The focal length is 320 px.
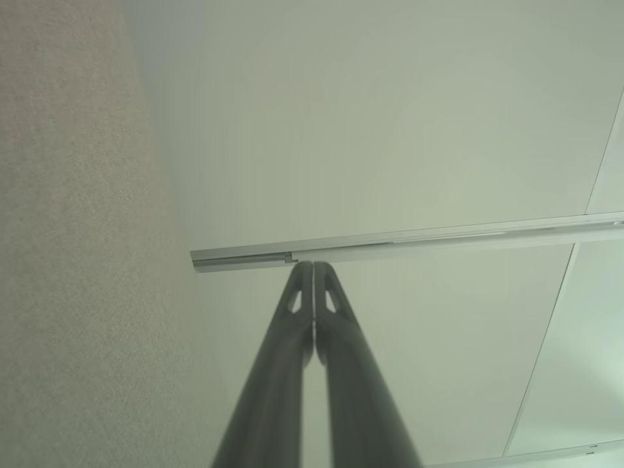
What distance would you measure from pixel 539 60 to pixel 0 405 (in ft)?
2.889

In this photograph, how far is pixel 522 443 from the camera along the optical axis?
1054mm

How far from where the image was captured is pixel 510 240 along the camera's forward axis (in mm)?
776

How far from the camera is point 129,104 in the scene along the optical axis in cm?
32.4

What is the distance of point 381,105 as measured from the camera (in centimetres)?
64.8

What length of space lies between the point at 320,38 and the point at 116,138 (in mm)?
456

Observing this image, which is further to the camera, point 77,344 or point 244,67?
point 244,67

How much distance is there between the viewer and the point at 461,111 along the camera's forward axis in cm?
65.5

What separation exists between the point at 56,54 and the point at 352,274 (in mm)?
693

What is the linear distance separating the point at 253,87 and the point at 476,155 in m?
0.493

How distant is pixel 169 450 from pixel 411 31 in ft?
2.391

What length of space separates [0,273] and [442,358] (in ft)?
3.318

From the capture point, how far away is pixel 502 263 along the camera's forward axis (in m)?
0.804

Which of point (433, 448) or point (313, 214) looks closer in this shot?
point (313, 214)

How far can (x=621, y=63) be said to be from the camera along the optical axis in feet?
2.049

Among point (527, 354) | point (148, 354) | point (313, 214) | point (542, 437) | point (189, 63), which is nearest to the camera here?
point (148, 354)

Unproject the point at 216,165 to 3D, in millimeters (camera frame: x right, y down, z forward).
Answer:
(-201, -145, 686)

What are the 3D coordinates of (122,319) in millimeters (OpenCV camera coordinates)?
(-148, 67, 246)

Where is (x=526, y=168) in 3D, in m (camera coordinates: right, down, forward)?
(0.490, -0.150, 0.708)

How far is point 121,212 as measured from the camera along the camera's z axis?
273 mm

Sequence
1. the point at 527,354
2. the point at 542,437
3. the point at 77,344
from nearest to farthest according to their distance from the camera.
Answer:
the point at 77,344 < the point at 527,354 < the point at 542,437

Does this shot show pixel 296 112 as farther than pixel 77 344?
Yes

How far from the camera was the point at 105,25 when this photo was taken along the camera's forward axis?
29.5 cm
